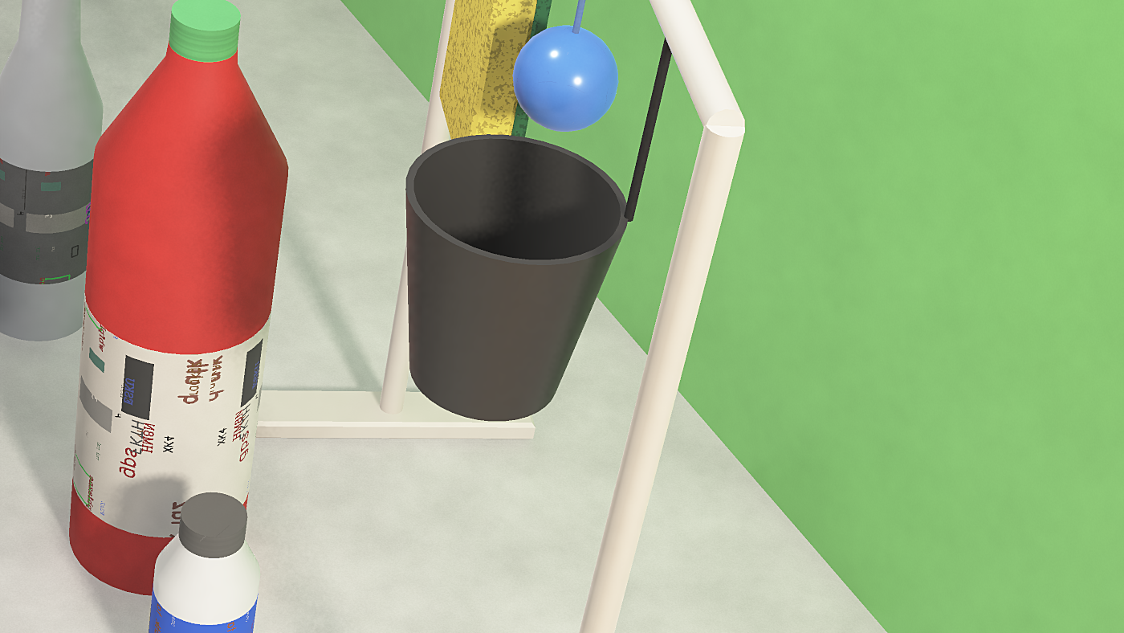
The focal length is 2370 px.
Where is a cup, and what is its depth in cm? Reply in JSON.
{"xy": [494, 304], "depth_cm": 85.2}
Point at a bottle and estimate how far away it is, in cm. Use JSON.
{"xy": [174, 300], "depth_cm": 107.3}
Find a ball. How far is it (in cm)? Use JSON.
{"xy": [565, 79], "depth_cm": 94.0}
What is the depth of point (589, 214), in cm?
89.8
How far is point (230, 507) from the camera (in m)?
1.08
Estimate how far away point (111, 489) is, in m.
1.15
